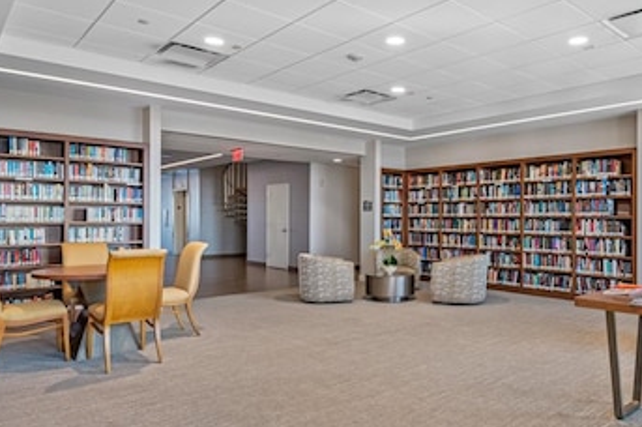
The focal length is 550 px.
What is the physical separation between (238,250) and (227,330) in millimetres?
9911

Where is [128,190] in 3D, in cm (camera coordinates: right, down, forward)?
(-236, -29, 735)

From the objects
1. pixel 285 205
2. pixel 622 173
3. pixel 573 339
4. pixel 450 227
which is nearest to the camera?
pixel 573 339

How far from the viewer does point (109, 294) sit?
4.52 meters

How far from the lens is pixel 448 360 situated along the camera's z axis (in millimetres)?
4488

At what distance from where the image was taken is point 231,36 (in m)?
5.03

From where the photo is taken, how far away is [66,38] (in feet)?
17.1

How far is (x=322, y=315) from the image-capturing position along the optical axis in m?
6.70

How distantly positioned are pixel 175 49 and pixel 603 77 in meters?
4.50

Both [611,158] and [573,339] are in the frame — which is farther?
[611,158]

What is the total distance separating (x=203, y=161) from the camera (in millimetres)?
13157

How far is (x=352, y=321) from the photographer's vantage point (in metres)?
6.29

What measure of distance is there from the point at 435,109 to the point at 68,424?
6.13 metres

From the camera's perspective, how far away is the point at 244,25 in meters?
4.72

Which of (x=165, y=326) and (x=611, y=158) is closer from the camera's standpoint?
(x=165, y=326)

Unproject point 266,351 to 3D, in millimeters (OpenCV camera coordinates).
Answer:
(-453, 1222, 5036)

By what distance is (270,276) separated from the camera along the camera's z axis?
11.0m

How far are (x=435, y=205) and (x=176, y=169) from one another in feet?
28.3

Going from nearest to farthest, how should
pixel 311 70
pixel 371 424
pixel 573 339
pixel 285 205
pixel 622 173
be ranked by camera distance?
pixel 371 424 → pixel 573 339 → pixel 311 70 → pixel 622 173 → pixel 285 205

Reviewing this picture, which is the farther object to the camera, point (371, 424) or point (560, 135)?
point (560, 135)

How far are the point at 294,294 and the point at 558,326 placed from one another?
4.04m

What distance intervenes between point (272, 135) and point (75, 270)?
4.17 meters

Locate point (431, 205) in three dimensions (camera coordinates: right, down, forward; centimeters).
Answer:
(209, -16, 1013)
